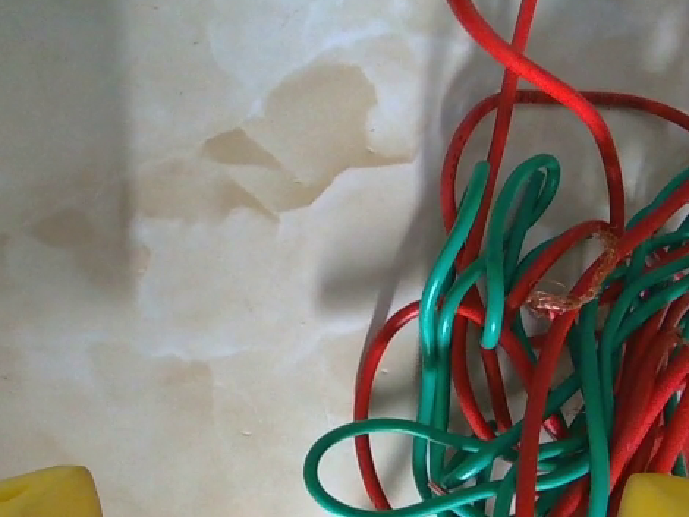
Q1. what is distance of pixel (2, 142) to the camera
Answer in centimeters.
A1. Approximately 10.8 centimeters

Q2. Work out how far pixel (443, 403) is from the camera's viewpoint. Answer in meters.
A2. Approximately 0.123 meters

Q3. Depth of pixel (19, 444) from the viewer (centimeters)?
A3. Approximately 10.6 centimeters

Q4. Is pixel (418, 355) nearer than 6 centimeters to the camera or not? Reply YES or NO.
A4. NO

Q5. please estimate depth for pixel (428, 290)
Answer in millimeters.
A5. Approximately 120 millimeters

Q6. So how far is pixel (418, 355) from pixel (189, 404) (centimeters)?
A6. Approximately 5.1 centimeters

